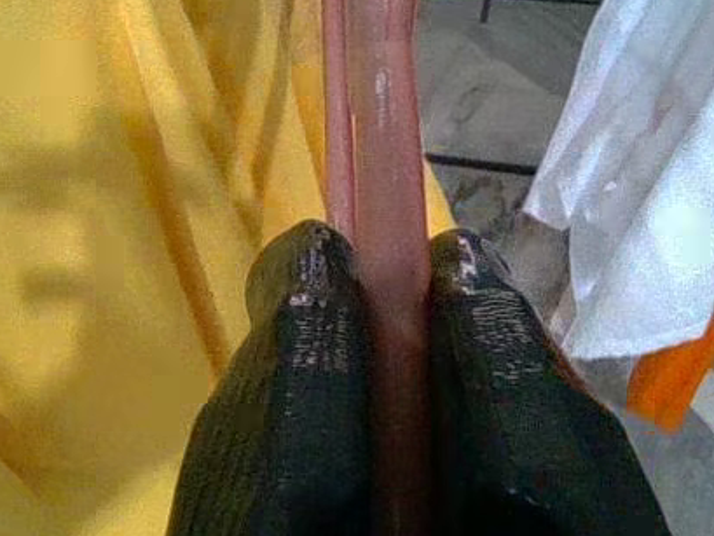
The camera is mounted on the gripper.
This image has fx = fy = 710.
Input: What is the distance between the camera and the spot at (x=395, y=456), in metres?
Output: Its depth is about 0.074 m.
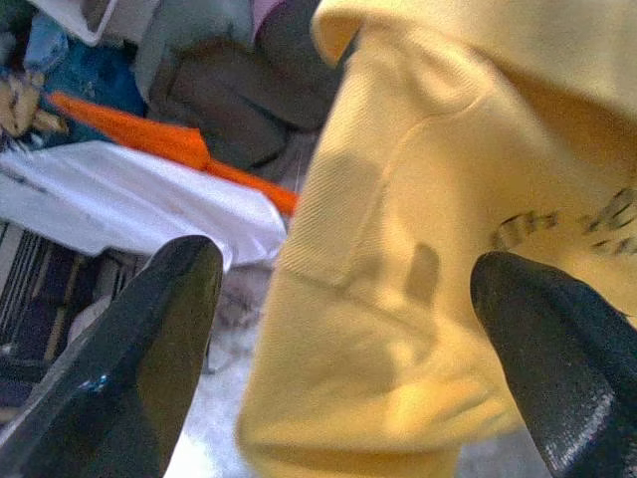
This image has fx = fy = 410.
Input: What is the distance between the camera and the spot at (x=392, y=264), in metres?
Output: Its depth is about 0.150 m.
